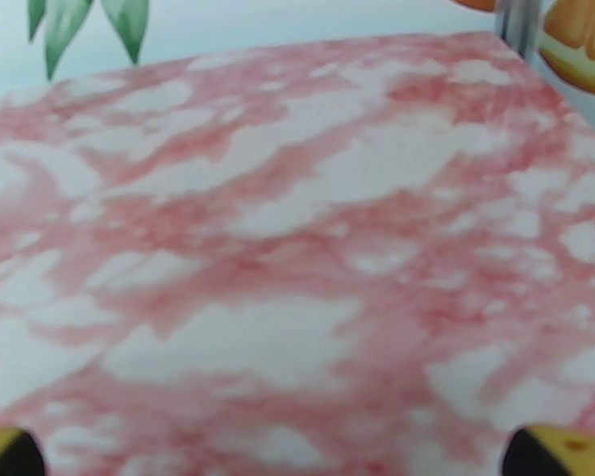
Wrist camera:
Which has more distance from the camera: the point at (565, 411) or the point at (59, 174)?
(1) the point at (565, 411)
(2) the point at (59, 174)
(2) the point at (59, 174)

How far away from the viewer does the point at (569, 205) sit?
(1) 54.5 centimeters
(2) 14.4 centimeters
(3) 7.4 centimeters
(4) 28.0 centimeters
(4) 28.0 centimeters

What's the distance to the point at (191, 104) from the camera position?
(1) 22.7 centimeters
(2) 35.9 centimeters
(2) 35.9 centimeters

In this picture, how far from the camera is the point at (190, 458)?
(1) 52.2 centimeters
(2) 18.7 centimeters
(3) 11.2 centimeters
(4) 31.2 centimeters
(2) 18.7 centimeters

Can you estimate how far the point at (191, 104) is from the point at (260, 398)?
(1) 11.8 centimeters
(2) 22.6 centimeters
(2) 22.6 centimeters

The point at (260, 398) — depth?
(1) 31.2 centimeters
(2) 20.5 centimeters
(2) 20.5 centimeters

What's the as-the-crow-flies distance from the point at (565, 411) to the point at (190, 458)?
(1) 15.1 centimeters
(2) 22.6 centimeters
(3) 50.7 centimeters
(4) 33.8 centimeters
(1) 15.1 centimeters

